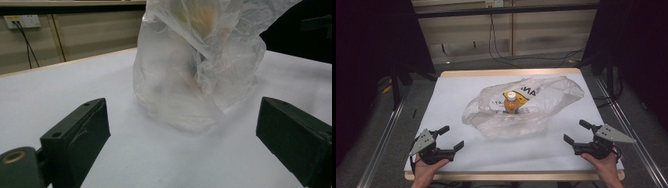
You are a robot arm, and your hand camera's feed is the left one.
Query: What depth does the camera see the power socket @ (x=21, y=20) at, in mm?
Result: 1156
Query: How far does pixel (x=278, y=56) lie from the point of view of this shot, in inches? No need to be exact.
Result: 21
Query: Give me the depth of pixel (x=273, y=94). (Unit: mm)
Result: 336
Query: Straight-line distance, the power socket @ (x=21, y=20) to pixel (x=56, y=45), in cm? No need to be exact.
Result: 27
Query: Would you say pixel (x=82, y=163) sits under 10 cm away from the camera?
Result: Yes.
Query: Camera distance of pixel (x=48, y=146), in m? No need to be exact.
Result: 0.06
